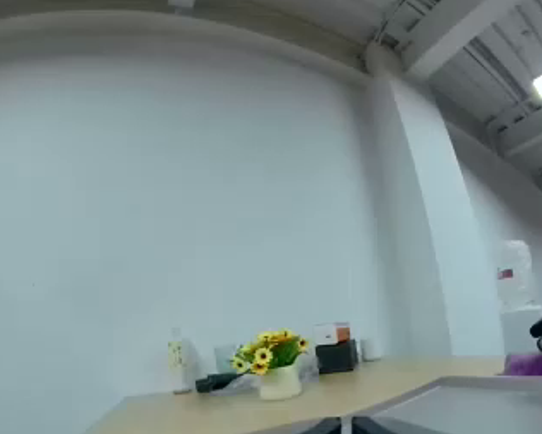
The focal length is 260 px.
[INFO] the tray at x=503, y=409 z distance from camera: 164 mm
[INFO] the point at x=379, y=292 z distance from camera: 1166 mm
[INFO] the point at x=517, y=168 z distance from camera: 2727 mm
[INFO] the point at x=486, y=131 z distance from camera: 2563 mm
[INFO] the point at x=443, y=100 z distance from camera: 2318 mm
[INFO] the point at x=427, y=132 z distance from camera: 1501 mm
